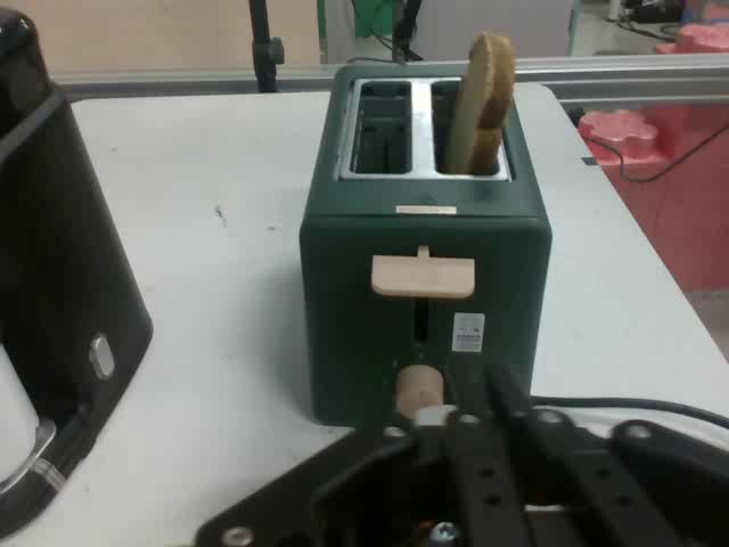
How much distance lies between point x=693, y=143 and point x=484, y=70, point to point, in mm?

Roughly 955 mm.

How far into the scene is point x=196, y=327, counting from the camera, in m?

Roughly 0.526 m from the viewpoint.

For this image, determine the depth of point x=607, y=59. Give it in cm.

The depth is 107.1 cm.

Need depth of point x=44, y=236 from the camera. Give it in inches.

Point x=44, y=236 sits about 15.0 in away.

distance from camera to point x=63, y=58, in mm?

It's about 1116 mm away.

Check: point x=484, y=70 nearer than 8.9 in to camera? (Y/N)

N

